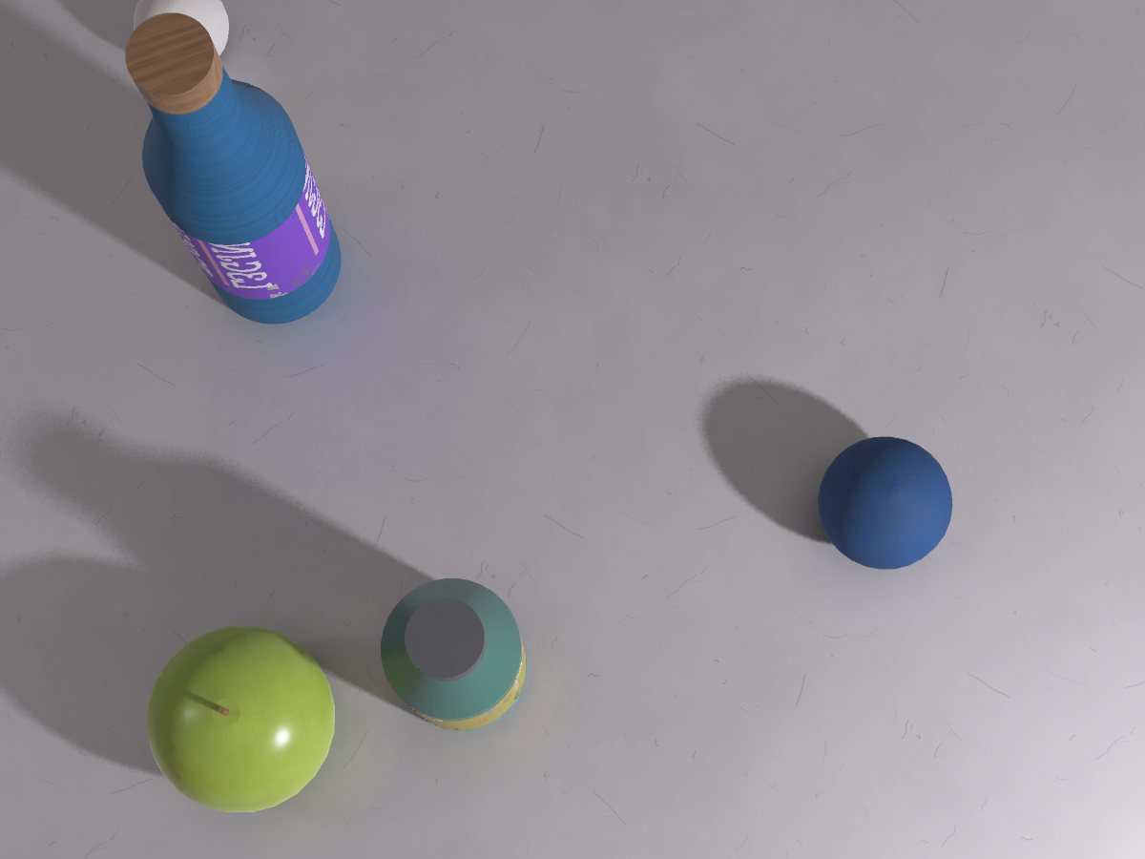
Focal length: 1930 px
Depth check: which is nearer the camera, the point at x=943, y=555 or the bottle seen at x=232, y=176?
Answer: the bottle seen at x=232, y=176
Give the depth of the point at x=1088, y=655 relative to the camera.
Answer: 83.6 cm
I want the depth gap: how far behind the point at x=240, y=768 is the point at x=789, y=109?
Answer: 12.8 cm
